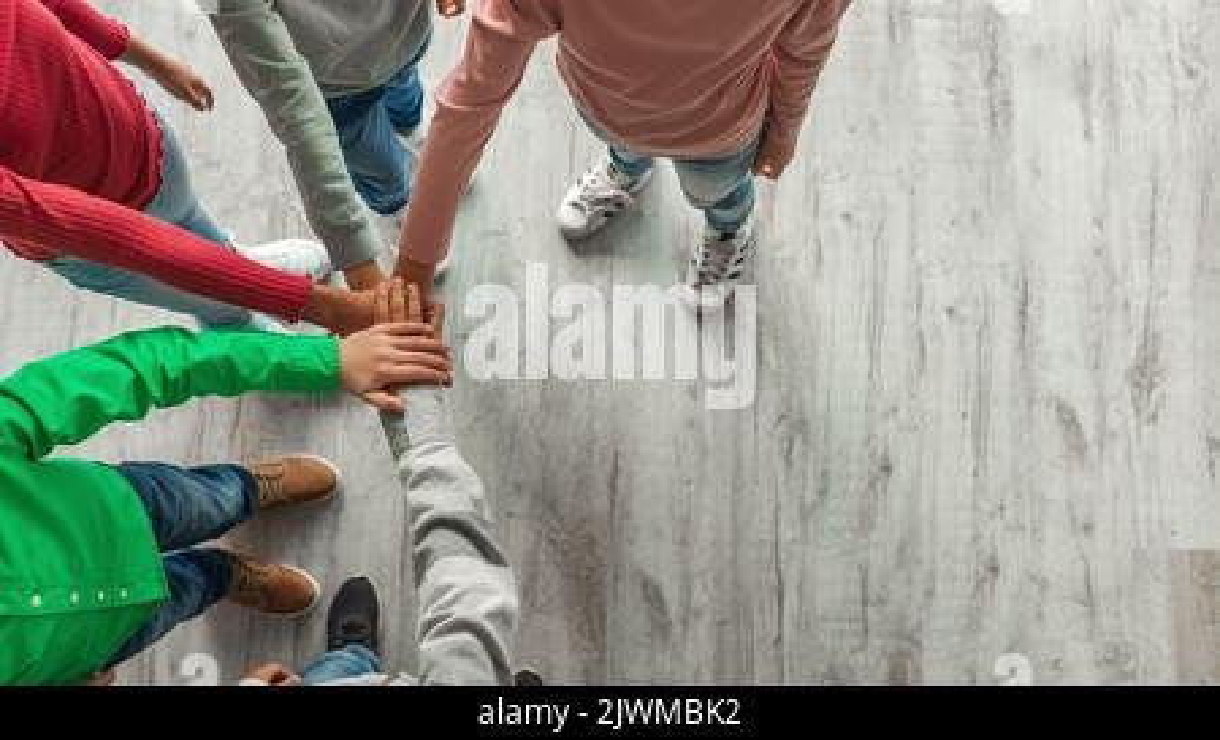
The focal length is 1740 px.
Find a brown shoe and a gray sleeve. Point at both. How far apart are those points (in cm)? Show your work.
Brown shoe: pixel (272, 586), depth ≈ 362.4 cm
Gray sleeve: pixel (451, 551), depth ≈ 280.8 cm
Gap across the image ≈ 47.6 cm
Depth gap = 362.4 - 280.8 = 81.6 cm
Distance = √(gap across the image² + depth gap²) = √(47.6² + 81.6²) = 94.5 cm
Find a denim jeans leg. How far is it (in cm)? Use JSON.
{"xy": [191, 500], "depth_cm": 331.8}
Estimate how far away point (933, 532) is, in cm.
380.5
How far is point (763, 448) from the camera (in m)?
3.853
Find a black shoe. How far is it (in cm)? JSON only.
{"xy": [353, 616], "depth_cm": 366.9}
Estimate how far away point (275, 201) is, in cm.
396.7
